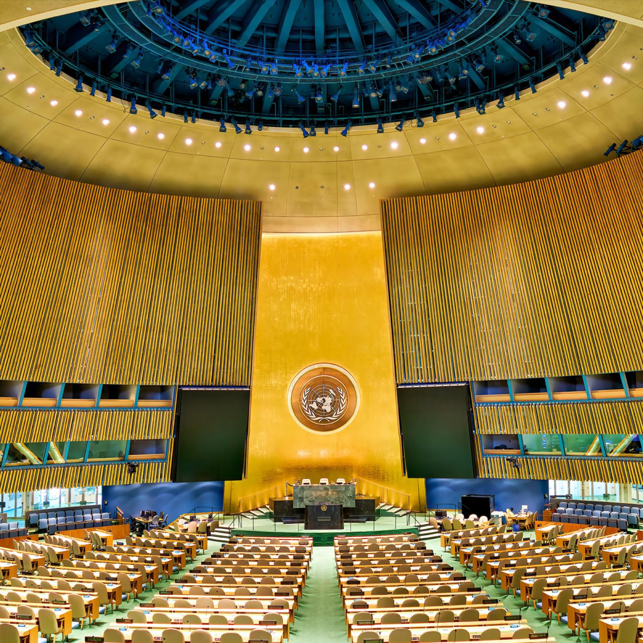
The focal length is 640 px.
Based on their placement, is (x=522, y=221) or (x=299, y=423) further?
(x=299, y=423)

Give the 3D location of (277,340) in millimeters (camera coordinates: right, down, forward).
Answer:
(-1670, 718, 23969)

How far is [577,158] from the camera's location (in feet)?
61.7

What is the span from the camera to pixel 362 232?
79.0 ft

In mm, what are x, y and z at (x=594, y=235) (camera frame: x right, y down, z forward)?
(7416, -2337, 17281)

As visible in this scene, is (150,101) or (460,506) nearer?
(150,101)

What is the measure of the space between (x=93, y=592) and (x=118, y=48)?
13115 mm

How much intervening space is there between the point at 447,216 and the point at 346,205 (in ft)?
13.7

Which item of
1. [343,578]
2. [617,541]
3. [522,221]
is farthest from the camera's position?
[522,221]

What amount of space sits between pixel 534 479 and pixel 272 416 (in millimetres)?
9565

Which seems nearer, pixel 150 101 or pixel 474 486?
pixel 150 101

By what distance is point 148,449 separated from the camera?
19703mm

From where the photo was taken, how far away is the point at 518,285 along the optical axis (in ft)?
60.8

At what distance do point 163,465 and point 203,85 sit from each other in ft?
35.8

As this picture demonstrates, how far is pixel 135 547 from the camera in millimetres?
15703

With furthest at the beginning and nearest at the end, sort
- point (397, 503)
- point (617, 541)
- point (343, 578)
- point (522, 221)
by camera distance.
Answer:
1. point (397, 503)
2. point (522, 221)
3. point (617, 541)
4. point (343, 578)

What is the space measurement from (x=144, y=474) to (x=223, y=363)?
3981 millimetres

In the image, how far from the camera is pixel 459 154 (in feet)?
64.7

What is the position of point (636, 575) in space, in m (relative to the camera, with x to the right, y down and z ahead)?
(5.59, 4.51, 11.30)

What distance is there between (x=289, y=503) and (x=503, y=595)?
387 inches

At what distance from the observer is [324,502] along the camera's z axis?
67.2 ft

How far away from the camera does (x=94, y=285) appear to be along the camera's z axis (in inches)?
714

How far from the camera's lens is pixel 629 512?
69.0 ft
